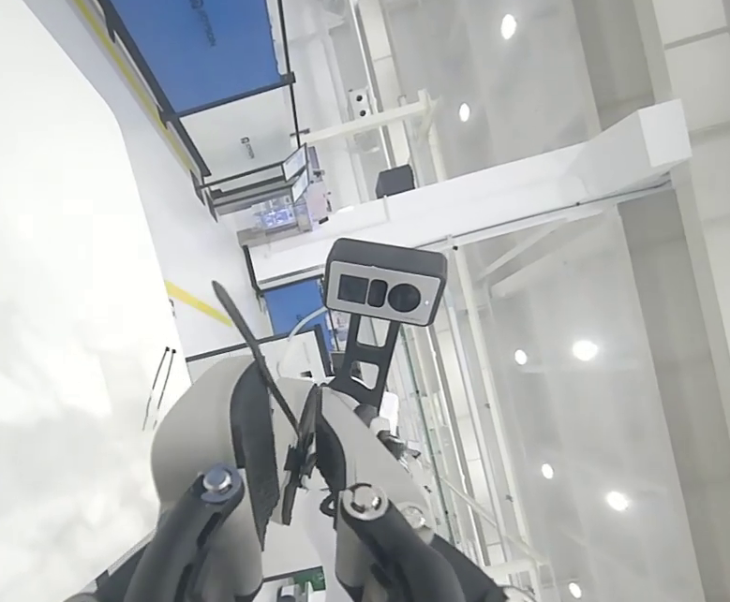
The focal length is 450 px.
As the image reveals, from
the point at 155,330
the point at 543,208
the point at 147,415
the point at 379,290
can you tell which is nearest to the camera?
the point at 379,290

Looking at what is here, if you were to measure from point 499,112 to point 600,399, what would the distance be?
299.0cm

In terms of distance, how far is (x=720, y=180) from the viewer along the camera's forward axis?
3.265 m

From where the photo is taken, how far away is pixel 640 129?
11.380ft

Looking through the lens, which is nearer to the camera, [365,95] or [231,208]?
[231,208]

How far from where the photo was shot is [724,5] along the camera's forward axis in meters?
3.423

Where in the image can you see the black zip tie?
(251, 345)

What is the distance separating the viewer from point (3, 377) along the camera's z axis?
0.827ft

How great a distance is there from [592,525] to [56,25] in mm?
5352

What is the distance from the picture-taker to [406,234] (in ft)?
13.394

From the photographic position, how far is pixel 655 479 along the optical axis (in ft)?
11.550

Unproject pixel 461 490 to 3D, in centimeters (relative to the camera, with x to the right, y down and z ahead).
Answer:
(123.9, 241.1, 523.4)

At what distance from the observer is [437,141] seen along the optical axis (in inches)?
236.42

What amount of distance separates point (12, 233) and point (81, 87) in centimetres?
31.2

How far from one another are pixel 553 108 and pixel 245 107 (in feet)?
8.873

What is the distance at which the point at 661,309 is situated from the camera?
3623mm

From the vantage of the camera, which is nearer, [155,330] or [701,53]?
[155,330]

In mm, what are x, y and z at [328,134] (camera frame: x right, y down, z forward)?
(-459, -1840, 5277)
